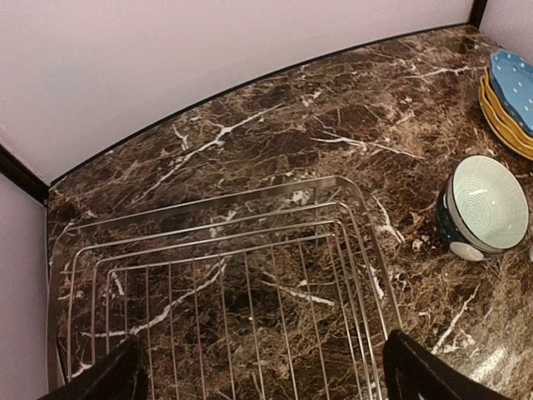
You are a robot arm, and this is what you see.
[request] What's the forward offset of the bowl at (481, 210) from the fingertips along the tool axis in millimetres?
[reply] 171 millimetres.
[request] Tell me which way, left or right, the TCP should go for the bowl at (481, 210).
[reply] Right.
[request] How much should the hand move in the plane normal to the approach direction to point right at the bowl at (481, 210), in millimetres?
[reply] Right by 251 millimetres and down by 28 millimetres.
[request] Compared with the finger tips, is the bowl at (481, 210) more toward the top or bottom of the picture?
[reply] Top.
